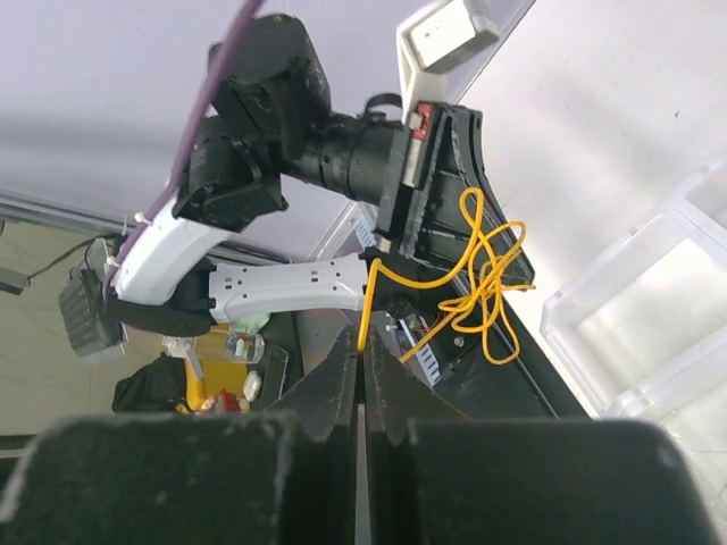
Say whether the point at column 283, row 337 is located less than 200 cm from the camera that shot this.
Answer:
Yes.
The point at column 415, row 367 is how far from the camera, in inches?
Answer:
26.4 in.
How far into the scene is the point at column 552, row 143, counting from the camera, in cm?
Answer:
56.6 cm.
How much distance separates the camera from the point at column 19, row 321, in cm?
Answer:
223.9 cm.
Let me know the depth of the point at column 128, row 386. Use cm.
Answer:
240.8 cm.
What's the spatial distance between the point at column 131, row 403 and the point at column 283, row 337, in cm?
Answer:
186.7 cm.
